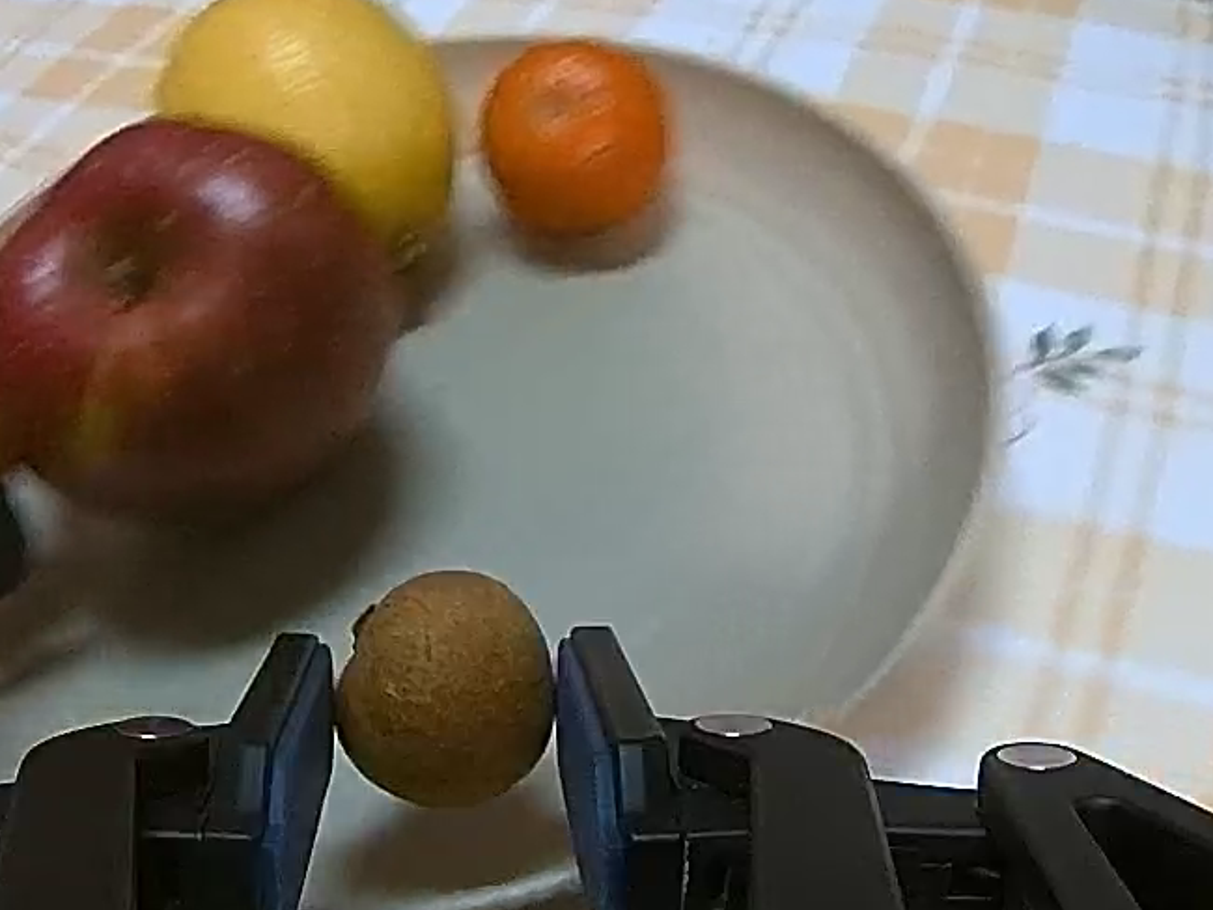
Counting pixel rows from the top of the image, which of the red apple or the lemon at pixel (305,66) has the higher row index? The red apple.
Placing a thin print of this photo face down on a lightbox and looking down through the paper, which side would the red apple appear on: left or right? Right.
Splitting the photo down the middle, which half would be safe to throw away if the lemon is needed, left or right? Right.
